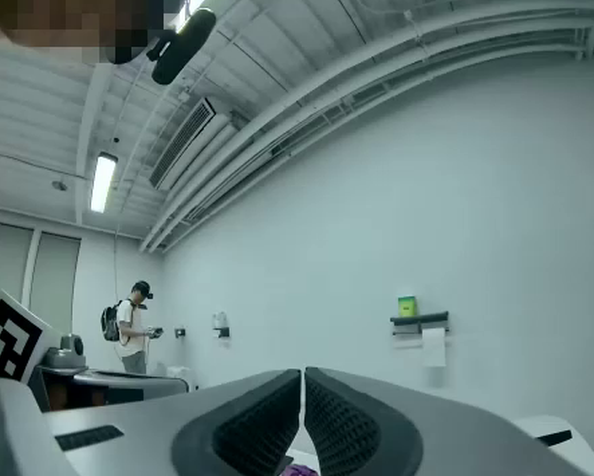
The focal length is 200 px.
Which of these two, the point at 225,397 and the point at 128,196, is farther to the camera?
the point at 128,196

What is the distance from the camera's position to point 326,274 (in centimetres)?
135.7

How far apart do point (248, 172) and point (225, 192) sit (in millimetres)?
457

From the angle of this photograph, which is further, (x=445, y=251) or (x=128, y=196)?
(x=128, y=196)

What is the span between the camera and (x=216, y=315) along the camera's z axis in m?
1.953

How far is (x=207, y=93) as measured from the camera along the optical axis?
4.888 feet

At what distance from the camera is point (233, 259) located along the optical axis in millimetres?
2095

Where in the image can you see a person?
[128,327]

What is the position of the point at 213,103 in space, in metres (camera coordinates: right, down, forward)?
(-0.663, -1.093, 1.454)

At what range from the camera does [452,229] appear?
933 mm

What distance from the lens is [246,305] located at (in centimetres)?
180.6

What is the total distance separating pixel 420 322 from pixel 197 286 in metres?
2.575

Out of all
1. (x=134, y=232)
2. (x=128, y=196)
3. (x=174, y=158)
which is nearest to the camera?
(x=174, y=158)

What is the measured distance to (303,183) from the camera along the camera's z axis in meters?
1.720

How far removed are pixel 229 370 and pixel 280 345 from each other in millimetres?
827

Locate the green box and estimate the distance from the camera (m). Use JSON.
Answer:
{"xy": [408, 307], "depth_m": 0.899}

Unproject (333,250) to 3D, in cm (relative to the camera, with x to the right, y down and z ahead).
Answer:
(24.9, 8.0, 137.3)

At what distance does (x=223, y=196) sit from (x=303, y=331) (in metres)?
1.865

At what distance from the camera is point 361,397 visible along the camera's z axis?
6.6cm
